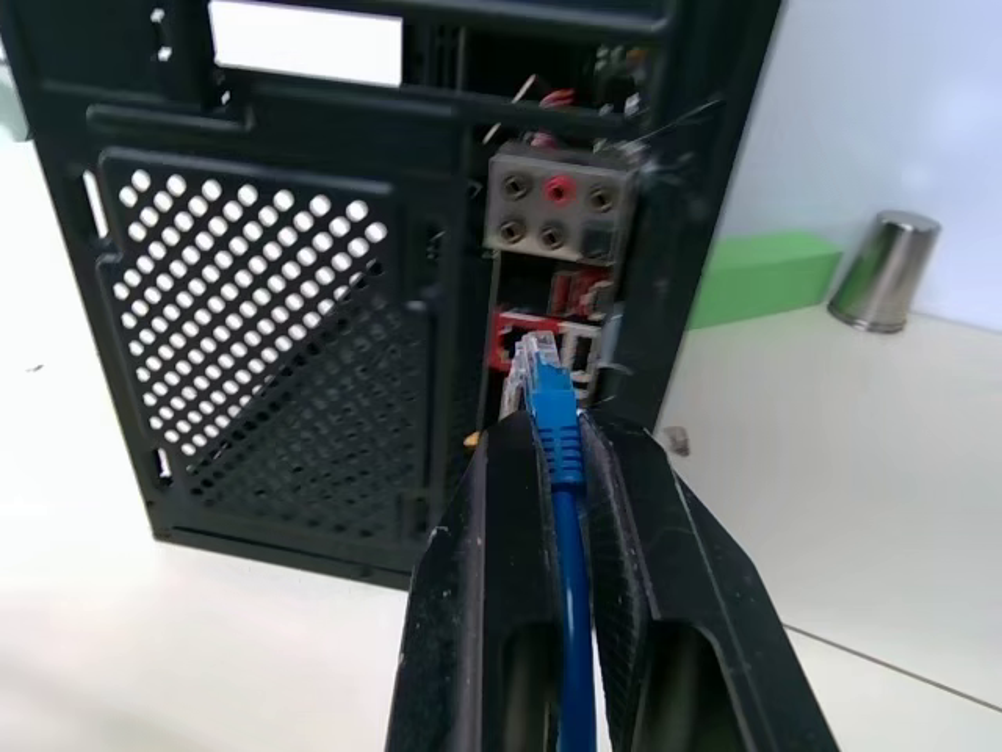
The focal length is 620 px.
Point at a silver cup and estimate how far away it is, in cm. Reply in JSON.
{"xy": [871, 301], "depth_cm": 48.0}
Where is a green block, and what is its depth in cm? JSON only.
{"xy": [777, 285], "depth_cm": 48.1}
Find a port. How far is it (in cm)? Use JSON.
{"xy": [517, 184], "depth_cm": 15.7}
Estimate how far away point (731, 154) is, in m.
0.142
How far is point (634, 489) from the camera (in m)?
0.072
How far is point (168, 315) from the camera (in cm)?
19.5
